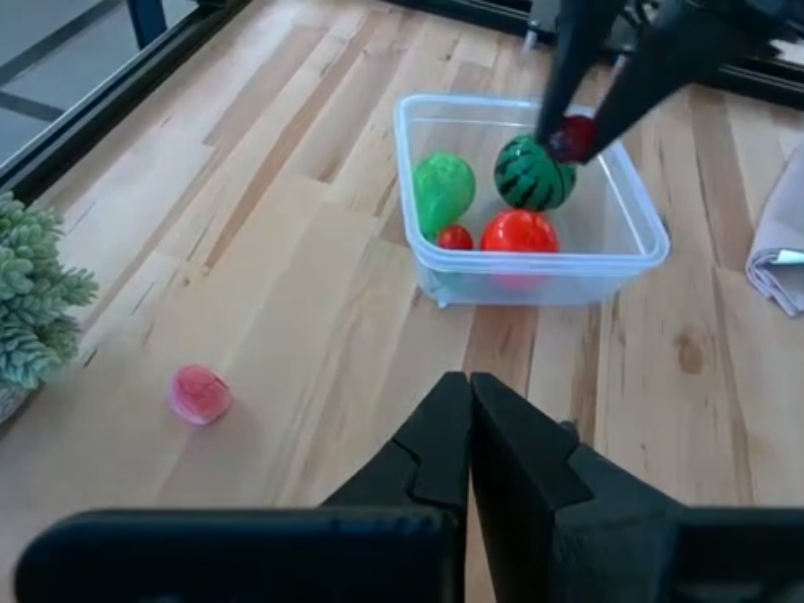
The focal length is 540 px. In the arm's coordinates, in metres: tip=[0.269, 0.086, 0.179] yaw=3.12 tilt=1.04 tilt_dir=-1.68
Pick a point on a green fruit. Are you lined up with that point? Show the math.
Green fruit: at (444, 181)
Spot straight below the gripper: (397, 602)
Offset right in the image ≈ 0.020 m
Offset up in the image ≈ 0.247 m
Image right, in the arm's axes = (cos(yaw), sin(yaw)) = (cos(3.12), sin(3.12)) = (-1.000, 0.022)
Image up, in the arm's axes = (-sin(yaw), cos(yaw)) = (-0.022, -1.000)
Move = offset right · image right + offset up · image up = 0.020 · (-1.000, 0.022) + 0.247 · (-0.022, -1.000) = (-0.025, -0.247) m
New position = tip + move = (0.269, 0.086) + (-0.025, -0.247) = (0.244, -0.161) m
Length of the move = √((-0.025)² + (-0.247)²) = 0.248 m
Lined up (within 0.02 m)? 0.248 ≥ 0.02, so no
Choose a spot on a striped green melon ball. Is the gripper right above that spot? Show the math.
Striped green melon ball: at (533, 173)
Spot straight below the gripper: (397, 602)
Offset right in the image ≈ 0.085 m
Offset up in the image ≈ 0.267 m
Image right, in the arm's axes = (cos(yaw), sin(yaw)) = (cos(3.12), sin(3.12)) = (-1.000, 0.022)
Image up, in the arm's axes = (-sin(yaw), cos(yaw)) = (-0.022, -1.000)
Move = offset right · image right + offset up · image up = 0.085 · (-1.000, 0.022) + 0.267 · (-0.022, -1.000) = (-0.091, -0.265) m
New position = tip + move = (0.269, 0.086) + (-0.091, -0.265) = (0.178, -0.179) m
Length of the move = √((-0.091)² + (-0.265)²) = 0.280 m
Lined up (within 0.02 m)? 0.280 ≥ 0.02, so no
